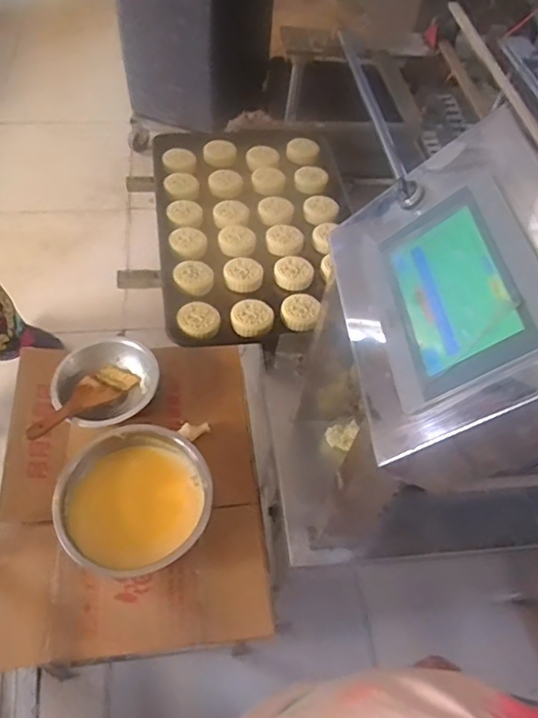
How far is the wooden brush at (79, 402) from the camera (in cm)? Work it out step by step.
Opposite edges: (26, 432), (138, 377)
Real size parallel to the image plane: about 21.7 cm
Apparent size = sqrt((138 - 26)^2 + (432 - 377)^2) = 125 px
Focal length: about 560 px
Depth = focal length * real size / apparent size = 560 * 21.7 / 125 = 97.2 cm
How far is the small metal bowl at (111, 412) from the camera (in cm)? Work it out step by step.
Opposite edges: (50, 384), (159, 384)
Real size parallel to the image plane: about 19.7 cm
Apparent size = 159 - 50 = 109 px
Depth = focal length * real size / apparent size = 560 * 19.7 / 109 = 101.2 cm
